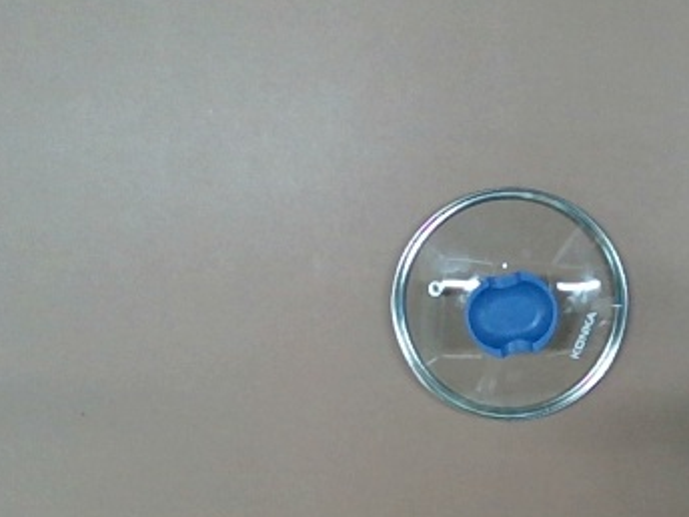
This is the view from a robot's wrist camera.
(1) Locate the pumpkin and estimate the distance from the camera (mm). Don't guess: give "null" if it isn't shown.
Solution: null
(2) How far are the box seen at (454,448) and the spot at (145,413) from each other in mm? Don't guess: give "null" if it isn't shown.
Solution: null
(3) Tell me how far into the scene the blue knob sits, measured from the camera. Give it in mm. Don't guess: give "null" if it isn't shown.
Solution: 517
(4) the depth at the spot at (323,113) in mm?
Solution: 587
(5) What depth would a depth sensor at the camera report for the spot at (613,275) in mm?
Solution: 552
